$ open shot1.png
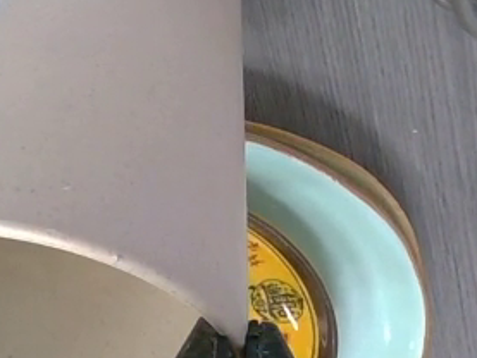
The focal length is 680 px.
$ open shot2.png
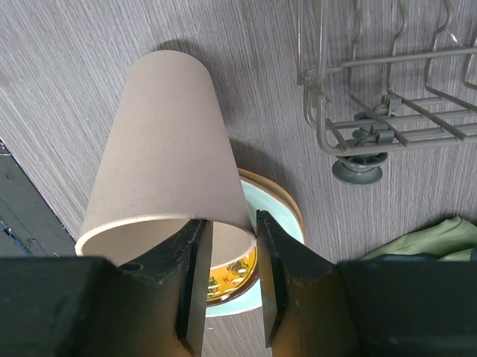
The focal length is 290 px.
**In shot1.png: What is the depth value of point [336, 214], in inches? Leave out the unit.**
10.0

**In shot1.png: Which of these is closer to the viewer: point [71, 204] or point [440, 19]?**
point [71, 204]

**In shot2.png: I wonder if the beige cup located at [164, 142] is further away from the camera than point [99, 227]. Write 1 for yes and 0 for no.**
1

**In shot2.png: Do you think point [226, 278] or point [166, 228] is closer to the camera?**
point [166, 228]

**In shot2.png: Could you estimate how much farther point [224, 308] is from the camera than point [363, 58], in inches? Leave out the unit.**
4.1

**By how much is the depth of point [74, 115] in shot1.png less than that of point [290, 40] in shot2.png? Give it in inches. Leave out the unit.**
3.4

